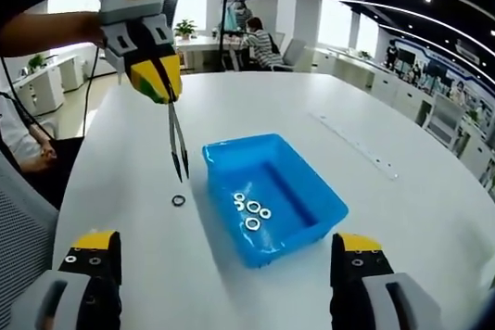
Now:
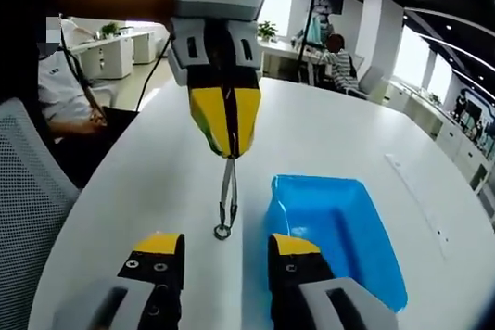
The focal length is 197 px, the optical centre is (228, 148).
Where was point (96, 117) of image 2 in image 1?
[46, 151]
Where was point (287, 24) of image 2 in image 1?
[205, 18]
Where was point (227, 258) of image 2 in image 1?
[187, 218]
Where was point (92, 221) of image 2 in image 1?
[76, 227]
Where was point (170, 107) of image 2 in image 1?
[110, 121]
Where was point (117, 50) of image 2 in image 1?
[46, 82]
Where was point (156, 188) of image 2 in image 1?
[118, 186]
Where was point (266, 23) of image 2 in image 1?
[184, 22]
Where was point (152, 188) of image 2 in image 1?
[115, 187]
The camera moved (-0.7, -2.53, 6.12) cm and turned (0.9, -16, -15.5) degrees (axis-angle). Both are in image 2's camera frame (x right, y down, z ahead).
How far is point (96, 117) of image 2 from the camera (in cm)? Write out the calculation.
Match in image 1: (46, 151)
Lens distortion: too large to triangulate
Depth by eye: about 70.1 cm
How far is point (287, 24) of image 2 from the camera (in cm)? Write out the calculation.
Match in image 1: (205, 18)
Lens distortion: too large to triangulate
Depth by eye: about 335.7 cm
